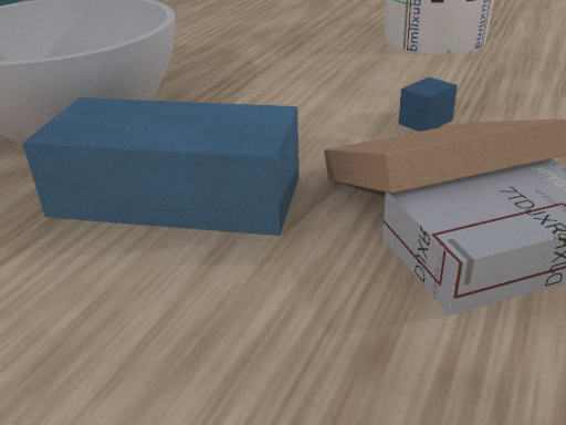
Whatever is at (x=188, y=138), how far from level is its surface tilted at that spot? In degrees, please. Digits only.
0
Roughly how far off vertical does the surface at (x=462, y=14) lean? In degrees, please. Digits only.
1
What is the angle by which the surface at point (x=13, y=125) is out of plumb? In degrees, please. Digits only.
33
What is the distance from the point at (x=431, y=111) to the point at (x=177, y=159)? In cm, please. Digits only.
17
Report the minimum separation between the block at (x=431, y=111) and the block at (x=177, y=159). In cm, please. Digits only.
9
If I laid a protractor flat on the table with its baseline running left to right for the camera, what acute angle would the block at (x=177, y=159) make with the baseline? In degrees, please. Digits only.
11
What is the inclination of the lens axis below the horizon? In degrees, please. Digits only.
33
